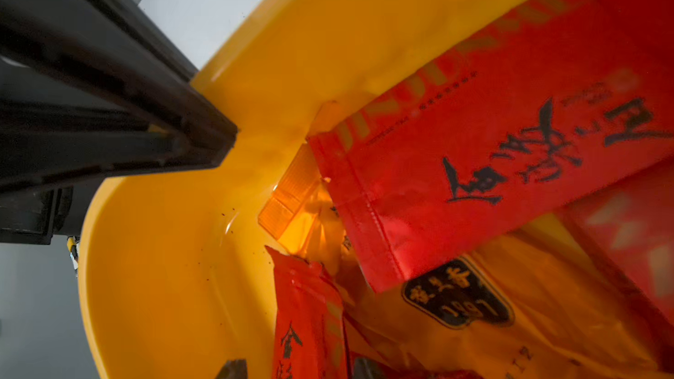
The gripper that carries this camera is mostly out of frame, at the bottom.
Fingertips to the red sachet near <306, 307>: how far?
around 26 mm

